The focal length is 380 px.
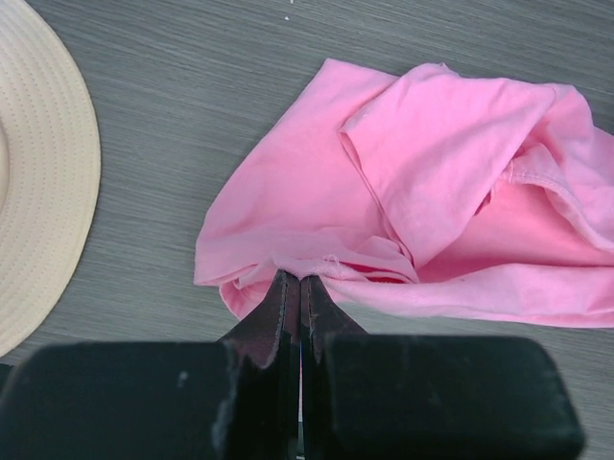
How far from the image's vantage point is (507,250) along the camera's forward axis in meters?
0.295

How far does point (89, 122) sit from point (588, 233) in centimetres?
37.8

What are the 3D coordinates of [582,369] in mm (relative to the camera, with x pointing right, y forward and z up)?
(241, 326, -120)

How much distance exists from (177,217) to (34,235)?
0.337ft

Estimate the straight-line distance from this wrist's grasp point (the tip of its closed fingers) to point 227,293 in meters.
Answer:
0.132

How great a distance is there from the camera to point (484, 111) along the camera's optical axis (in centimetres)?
26.5

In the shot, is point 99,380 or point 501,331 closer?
point 99,380

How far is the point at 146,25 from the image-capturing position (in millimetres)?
287

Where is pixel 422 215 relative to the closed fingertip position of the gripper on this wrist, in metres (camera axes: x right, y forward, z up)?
(0.086, 0.122, 0.030)

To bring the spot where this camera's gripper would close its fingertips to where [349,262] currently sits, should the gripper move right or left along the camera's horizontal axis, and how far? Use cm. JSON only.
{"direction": "right", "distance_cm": 3.0}

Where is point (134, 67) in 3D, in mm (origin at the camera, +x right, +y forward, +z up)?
(-133, 287, 127)

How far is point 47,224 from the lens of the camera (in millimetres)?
277

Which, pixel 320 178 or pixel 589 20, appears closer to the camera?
pixel 320 178

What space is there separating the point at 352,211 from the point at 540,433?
263 mm

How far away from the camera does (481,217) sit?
293mm

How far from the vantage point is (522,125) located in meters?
0.261

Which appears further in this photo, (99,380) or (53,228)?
(53,228)

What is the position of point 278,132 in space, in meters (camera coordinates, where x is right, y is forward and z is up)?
(-0.022, 0.280, 0.074)

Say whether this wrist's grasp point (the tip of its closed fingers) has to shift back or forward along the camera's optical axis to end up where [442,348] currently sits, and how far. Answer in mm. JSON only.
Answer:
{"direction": "back", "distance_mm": 115}

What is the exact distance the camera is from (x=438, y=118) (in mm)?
269

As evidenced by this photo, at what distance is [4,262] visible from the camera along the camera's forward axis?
0.885 feet

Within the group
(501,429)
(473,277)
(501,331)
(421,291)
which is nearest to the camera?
(501,429)

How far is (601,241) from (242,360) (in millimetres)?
321

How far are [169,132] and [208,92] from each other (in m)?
0.044

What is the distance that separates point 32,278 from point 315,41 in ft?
0.926

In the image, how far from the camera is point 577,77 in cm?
31.7

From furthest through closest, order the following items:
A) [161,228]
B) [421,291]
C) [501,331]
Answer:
1. [501,331]
2. [161,228]
3. [421,291]
